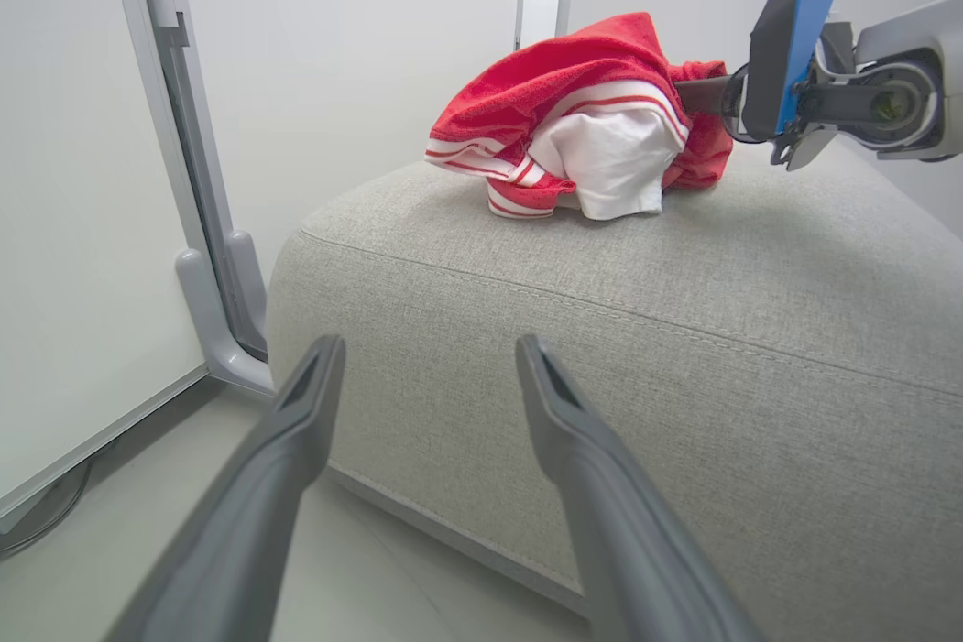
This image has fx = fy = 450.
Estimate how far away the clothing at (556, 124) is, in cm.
29.4
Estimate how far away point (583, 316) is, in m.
0.262
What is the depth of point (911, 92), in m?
0.208
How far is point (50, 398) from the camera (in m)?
0.465
